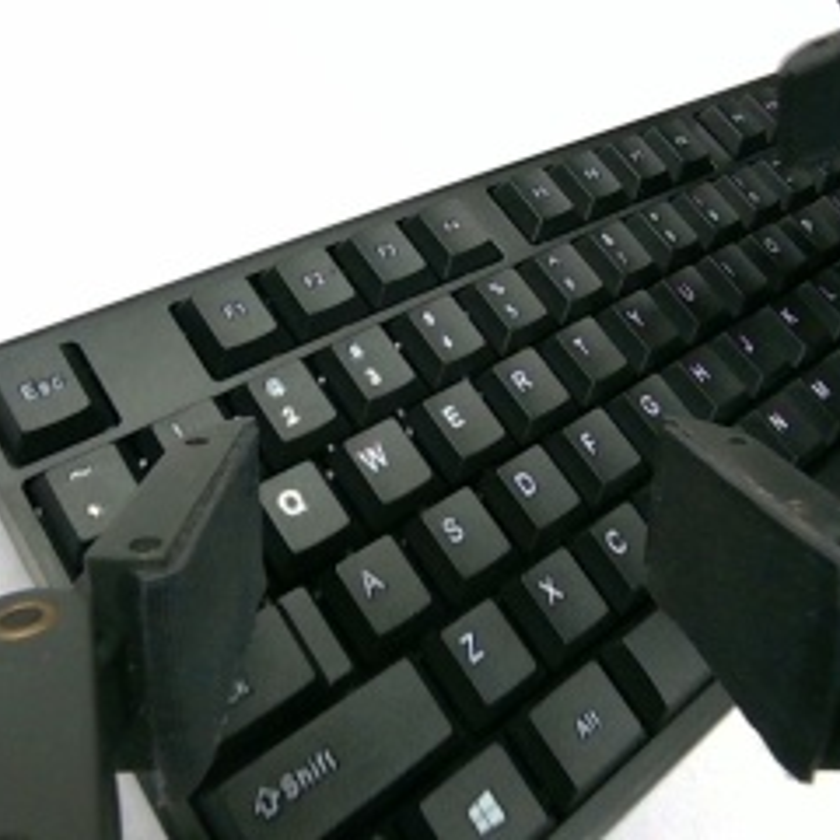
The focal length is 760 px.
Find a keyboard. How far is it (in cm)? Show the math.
Pixel: (460, 348)
Opposite edges: (487, 172), (688, 751)
Span in pixels = √((688 - 487)² + (751 - 172)²) = 613 px
Actual span ≈ 13.6 cm
Depth = focal length × actual span / span in pixels = 760 × 13.6 / 613 = 16.9 cm
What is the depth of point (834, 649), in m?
0.068
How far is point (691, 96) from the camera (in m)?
0.270
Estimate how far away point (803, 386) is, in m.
0.181
